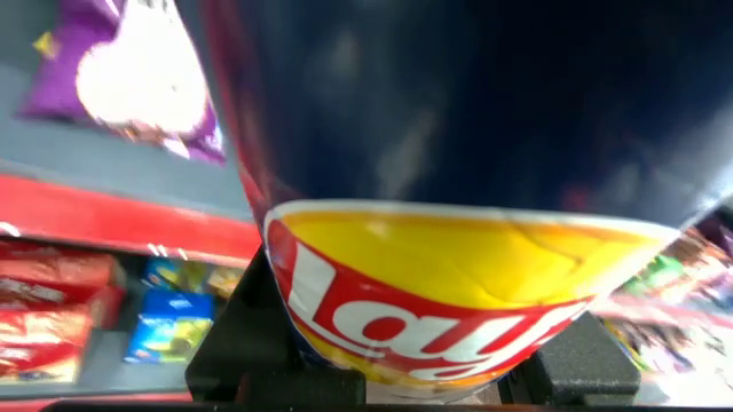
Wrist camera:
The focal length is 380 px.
Say the depth of pixel (150, 45).
=> approx. 306 mm
Say the depth of pixel (49, 331).
=> approx. 477 mm
Say the depth of pixel (116, 218).
=> approx. 312 mm
Say the depth of pixel (173, 377).
=> approx. 620 mm
Say the depth of pixel (144, 219).
=> approx. 325 mm
